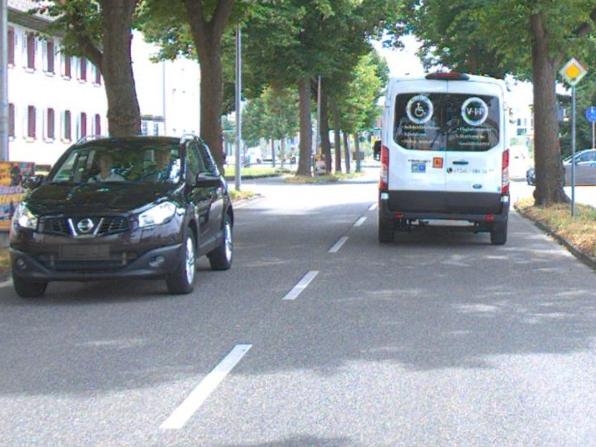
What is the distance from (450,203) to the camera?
763 inches

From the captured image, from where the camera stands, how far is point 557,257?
61.1 ft

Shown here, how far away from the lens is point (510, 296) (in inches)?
539

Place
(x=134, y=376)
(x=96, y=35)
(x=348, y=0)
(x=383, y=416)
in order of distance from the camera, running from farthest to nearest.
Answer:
(x=348, y=0) > (x=96, y=35) > (x=134, y=376) > (x=383, y=416)

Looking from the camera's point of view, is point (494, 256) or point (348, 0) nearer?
point (494, 256)

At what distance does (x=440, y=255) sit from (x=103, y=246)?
247 inches

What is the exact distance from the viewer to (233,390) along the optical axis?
8.49 metres

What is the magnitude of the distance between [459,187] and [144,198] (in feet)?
21.5

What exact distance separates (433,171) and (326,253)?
6.42 feet

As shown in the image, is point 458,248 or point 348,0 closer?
point 458,248

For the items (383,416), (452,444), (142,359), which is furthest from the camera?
(142,359)

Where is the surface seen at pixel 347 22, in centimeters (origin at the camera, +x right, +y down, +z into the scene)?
(212, -827, 5804)

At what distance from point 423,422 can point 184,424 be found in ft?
4.27

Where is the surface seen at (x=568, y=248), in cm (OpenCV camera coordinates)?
(412, 37, 2034)

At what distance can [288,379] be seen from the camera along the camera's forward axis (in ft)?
29.0

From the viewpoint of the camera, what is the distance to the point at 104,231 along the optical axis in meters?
14.1

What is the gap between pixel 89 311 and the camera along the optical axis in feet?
42.8

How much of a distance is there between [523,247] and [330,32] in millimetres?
41371

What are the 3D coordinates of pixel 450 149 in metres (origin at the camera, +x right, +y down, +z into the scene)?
(2.21, -1.01, 19.44)

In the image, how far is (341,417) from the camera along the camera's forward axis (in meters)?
7.67

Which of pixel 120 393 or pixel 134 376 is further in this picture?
pixel 134 376

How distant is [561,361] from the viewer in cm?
950

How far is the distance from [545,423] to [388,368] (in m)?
1.93
